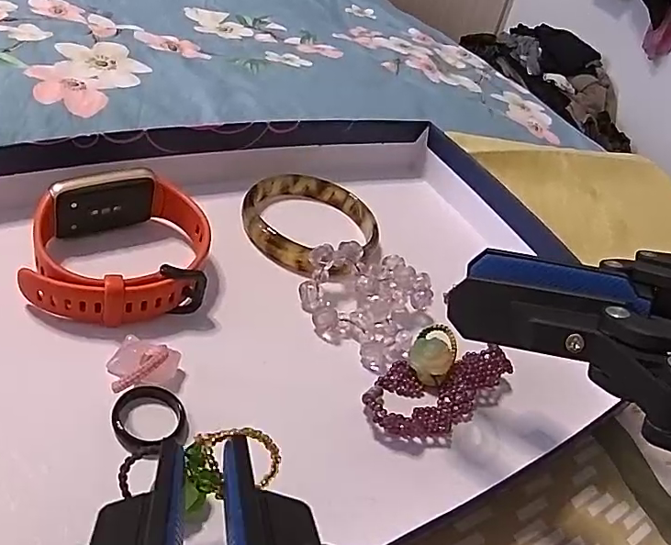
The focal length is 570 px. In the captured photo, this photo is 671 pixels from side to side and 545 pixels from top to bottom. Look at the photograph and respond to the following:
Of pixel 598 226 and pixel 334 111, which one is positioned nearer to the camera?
pixel 598 226

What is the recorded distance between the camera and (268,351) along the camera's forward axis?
0.637 feet

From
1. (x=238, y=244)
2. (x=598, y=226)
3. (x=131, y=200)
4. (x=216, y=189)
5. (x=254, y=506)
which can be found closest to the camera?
(x=254, y=506)

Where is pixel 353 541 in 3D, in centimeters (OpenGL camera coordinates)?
(0.8, -7.7, -15.2)

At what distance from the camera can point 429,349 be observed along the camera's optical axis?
8.08 inches

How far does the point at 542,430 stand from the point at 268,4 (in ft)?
2.83

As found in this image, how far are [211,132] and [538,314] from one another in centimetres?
16.3

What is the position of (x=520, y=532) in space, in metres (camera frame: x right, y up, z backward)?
(0.068, -0.085, -0.173)

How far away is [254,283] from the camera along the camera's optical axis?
0.22 m

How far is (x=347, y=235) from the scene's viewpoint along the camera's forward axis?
26.0 centimetres

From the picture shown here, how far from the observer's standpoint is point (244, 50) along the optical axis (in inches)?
25.75

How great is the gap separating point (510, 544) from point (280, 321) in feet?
0.38

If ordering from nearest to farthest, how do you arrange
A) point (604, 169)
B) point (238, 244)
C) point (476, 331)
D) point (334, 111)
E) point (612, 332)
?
point (612, 332) < point (476, 331) < point (238, 244) < point (604, 169) < point (334, 111)

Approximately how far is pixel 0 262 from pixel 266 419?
115mm

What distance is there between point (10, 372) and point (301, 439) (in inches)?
3.74

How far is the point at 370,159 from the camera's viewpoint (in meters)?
0.30

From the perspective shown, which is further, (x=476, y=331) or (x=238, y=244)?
(x=238, y=244)

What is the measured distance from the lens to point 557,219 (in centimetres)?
35.5

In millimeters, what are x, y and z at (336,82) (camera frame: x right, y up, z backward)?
(8, 218, -628)

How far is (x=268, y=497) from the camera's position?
3.80 inches

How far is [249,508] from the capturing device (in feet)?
0.30

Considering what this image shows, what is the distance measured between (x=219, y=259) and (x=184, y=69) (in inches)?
14.40

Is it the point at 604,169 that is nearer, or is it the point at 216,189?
the point at 216,189
